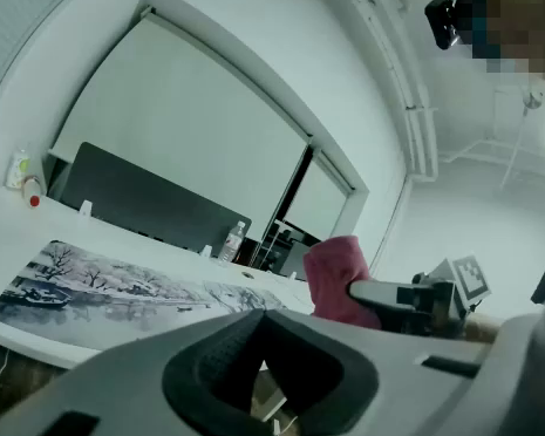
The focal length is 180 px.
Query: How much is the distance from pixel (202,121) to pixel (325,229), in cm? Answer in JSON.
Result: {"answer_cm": 141.2}
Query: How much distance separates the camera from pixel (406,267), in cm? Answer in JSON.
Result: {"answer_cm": 217.3}
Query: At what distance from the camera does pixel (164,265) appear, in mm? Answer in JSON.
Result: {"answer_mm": 515}
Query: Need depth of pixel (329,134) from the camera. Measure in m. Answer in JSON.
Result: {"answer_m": 1.184}
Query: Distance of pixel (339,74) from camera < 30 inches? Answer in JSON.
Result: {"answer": false}
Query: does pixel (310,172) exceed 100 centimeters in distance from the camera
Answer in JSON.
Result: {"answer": true}
